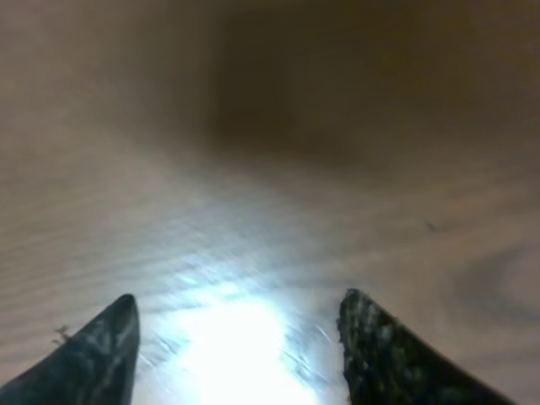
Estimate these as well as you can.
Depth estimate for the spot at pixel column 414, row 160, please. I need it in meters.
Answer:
Depth: 0.169 m.
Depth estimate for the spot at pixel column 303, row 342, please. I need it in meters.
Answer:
Depth: 0.179 m.
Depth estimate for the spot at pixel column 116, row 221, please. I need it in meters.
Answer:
Depth: 0.164 m.
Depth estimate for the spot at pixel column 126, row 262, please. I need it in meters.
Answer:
Depth: 0.168 m.
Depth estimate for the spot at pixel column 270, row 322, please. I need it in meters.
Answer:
Depth: 0.176 m.
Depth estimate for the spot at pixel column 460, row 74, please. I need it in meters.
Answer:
Depth: 0.165 m.
